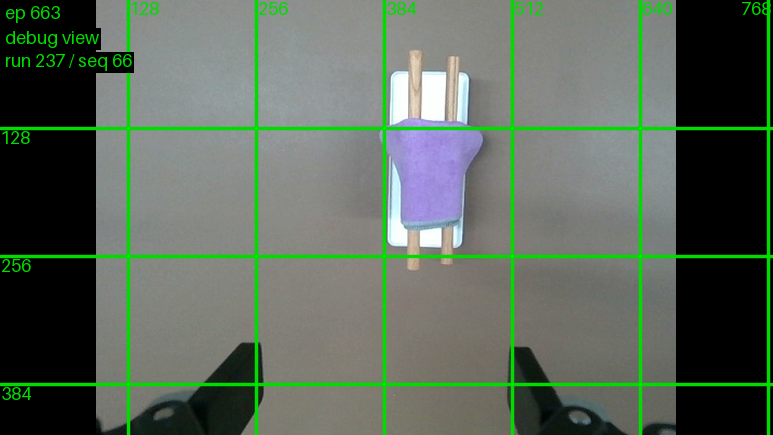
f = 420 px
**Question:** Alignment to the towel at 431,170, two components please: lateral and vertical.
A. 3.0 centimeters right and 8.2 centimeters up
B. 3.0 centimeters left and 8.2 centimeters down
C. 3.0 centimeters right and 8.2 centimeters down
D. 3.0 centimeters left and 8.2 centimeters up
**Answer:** A

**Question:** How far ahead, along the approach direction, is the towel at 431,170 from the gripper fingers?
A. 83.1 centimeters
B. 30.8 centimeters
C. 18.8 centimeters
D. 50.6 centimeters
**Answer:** B

